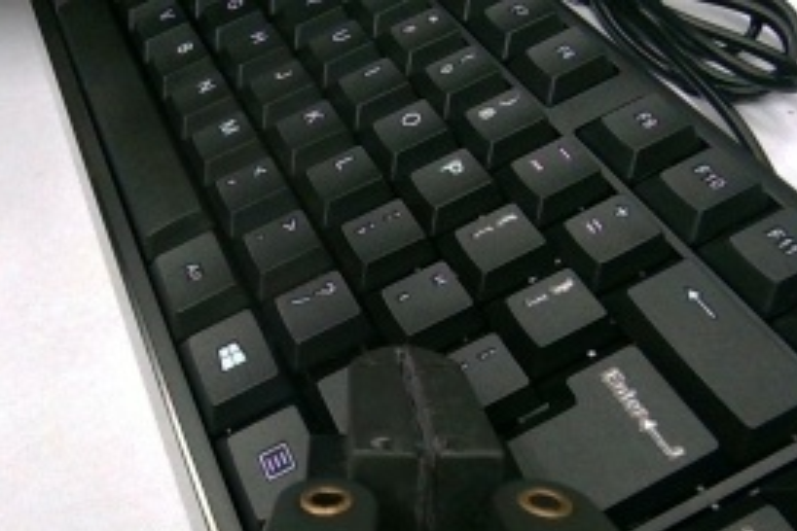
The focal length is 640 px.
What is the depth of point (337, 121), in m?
0.15
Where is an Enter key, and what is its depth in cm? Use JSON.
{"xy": [629, 424], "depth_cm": 10.3}
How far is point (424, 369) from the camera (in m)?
0.09
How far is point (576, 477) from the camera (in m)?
0.10
